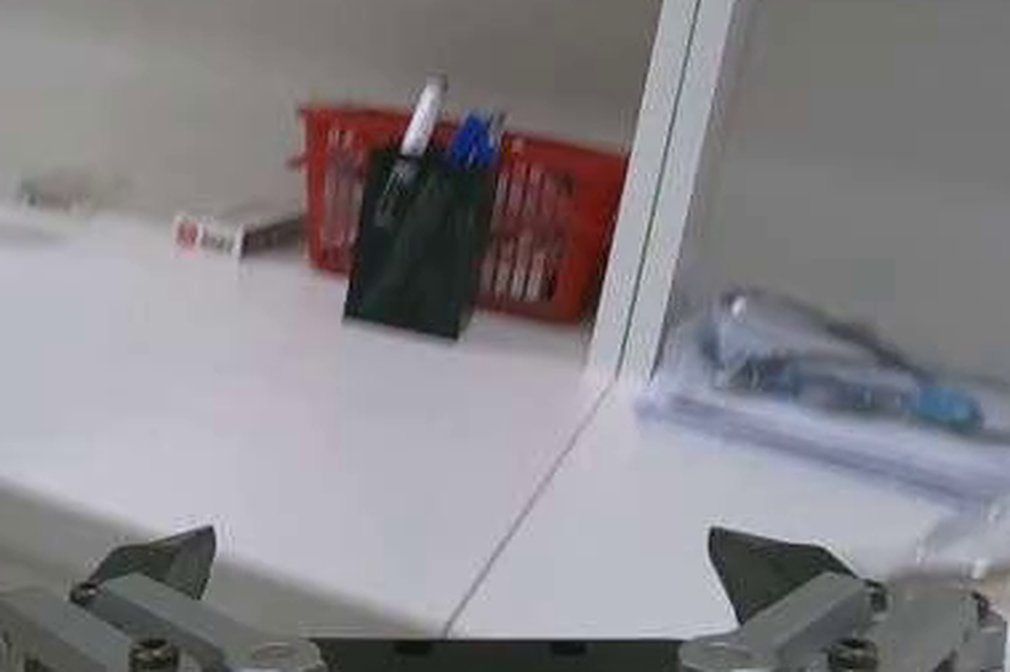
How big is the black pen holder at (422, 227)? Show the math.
Physical size ≈ 10.7 cm
Endpoints: (403, 326), (438, 151)
Size in the image = √((438 − 403)² + (326 − 151)²) = 178 px
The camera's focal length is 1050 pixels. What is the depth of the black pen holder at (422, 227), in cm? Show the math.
Depth = focal length × physical size / size in the image = 1050 × 10.7 / 178 = 63.1 cm
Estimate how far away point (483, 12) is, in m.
0.85
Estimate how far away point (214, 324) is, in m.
0.59
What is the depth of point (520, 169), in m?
0.68
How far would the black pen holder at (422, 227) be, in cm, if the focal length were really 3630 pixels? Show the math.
Depth = focal length × physical size / size in the image = 3630 × 10.7 / 178 = 218.2 cm
